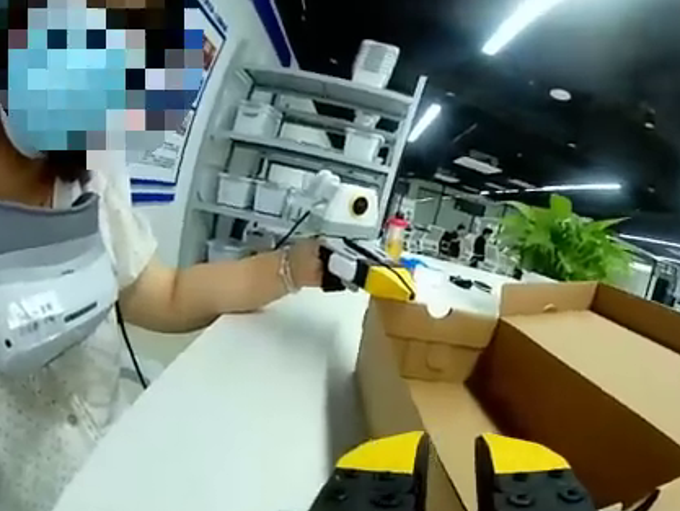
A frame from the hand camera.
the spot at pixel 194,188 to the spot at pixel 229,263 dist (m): 2.2
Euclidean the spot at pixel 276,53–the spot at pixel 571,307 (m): 3.5
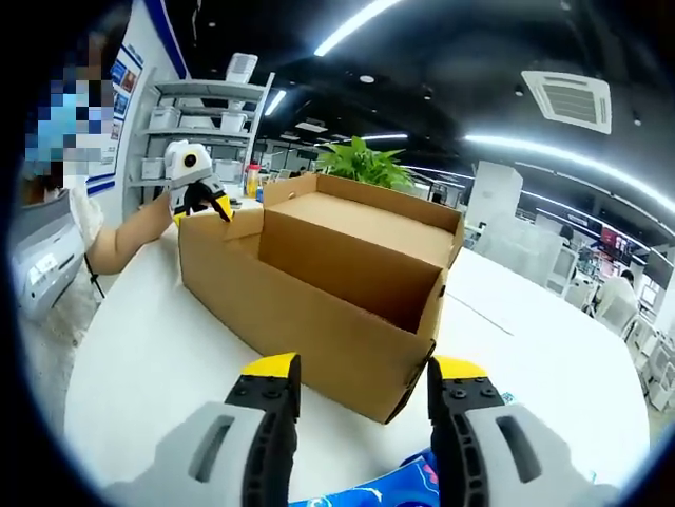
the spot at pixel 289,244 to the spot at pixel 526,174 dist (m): 5.9
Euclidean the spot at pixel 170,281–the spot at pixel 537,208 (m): 6.5
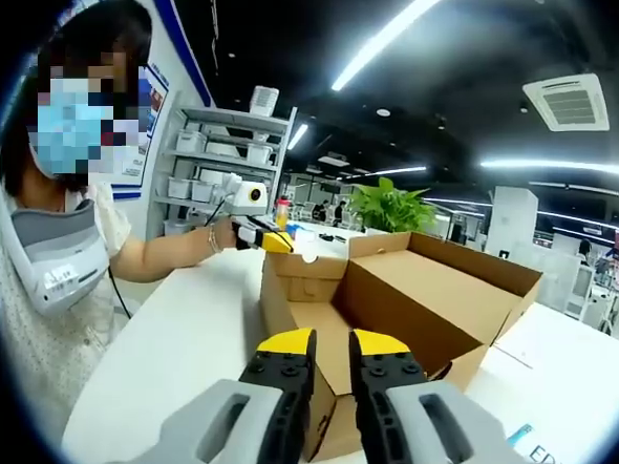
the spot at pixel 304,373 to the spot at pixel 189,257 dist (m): 0.4
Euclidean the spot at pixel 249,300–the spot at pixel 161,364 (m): 0.2
